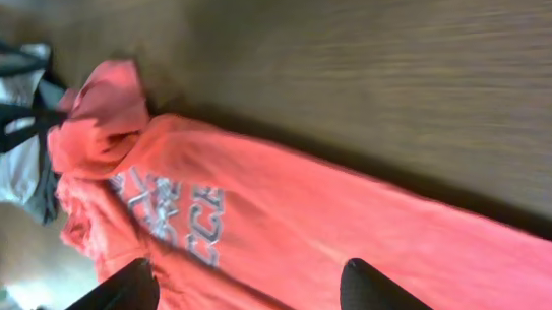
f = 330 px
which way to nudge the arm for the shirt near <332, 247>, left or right right
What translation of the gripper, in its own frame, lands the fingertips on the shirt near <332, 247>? right: 0.064 m, then down: 0.096 m, then forward: 0.126 m
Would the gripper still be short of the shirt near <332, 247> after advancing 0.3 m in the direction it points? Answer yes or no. no
